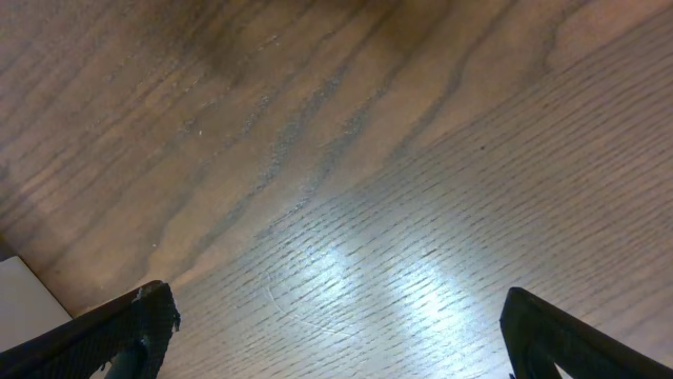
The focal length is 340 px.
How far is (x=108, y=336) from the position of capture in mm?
70

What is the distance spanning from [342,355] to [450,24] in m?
0.18

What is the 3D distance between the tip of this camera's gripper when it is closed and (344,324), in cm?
11.0

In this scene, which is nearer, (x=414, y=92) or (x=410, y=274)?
(x=414, y=92)

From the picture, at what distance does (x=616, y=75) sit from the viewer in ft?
0.47

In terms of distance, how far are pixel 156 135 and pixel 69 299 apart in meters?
0.12

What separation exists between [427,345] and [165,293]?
15.8 centimetres

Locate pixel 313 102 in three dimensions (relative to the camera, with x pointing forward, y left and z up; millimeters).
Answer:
(154, 9, 38)

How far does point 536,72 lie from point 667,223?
0.10 meters

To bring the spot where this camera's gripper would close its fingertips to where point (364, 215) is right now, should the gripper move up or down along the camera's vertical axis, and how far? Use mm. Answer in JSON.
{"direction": "up", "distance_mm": 21}

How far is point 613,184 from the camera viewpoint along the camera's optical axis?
0.16m

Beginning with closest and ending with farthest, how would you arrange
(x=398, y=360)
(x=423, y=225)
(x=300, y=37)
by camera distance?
(x=300, y=37) → (x=423, y=225) → (x=398, y=360)

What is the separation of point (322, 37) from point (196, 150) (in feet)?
0.26

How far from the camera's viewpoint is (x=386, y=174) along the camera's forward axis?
0.16 metres

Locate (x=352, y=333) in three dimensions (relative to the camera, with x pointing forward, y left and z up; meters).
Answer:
(0.197, -0.011, -0.084)

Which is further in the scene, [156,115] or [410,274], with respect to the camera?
[410,274]

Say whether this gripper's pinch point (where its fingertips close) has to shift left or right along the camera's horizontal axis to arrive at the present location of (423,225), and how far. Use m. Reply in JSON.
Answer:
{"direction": "right", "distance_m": 0.045}

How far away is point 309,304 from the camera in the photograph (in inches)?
7.54

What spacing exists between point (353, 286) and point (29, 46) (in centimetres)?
19.1

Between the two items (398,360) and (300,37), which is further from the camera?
(398,360)

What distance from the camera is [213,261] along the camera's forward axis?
0.18 m

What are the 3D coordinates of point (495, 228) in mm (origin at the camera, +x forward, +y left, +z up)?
(171, -82, -21)

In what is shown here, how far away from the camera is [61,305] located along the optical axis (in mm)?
200

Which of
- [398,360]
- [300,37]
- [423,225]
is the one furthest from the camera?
[398,360]

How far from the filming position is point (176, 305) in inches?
7.73

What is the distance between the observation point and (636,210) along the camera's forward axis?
0.16 m

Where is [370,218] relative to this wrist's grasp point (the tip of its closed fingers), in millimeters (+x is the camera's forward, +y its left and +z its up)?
(77, -19, 20)
